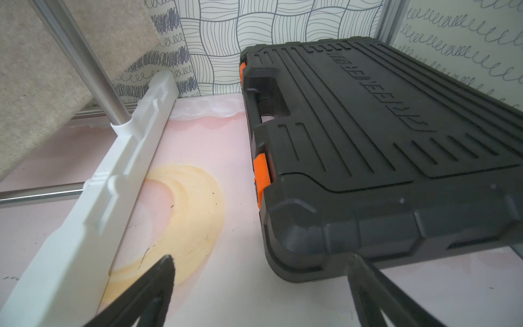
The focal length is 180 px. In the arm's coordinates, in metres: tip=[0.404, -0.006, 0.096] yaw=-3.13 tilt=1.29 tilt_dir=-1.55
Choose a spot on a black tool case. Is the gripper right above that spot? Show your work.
Black tool case: pixel (382, 147)
Going straight down, the gripper lands at: (263, 304)
Gap right in the picture ≈ 0.104 m
Gap up in the picture ≈ 0.087 m
Picture right, in the arm's axes = (cos(yaw), sin(yaw)) = (cos(-3.13), sin(-3.13)) = (-1.000, -0.012)
Picture up, in the arm's axes = (-sin(yaw), cos(yaw)) = (0.012, -1.000)
Move = gap right · picture right + gap up · picture up = 0.104 · (-1.000, -0.012) + 0.087 · (0.012, -1.000) = (-0.103, -0.088) m
New position = tip + move = (0.404, -0.006) + (-0.103, -0.088) = (0.301, -0.094) m
Length of the move = √((-0.103)² + (-0.088)²) = 0.135 m
Lined up (within 0.02 m)? 0.135 ≥ 0.02, so no
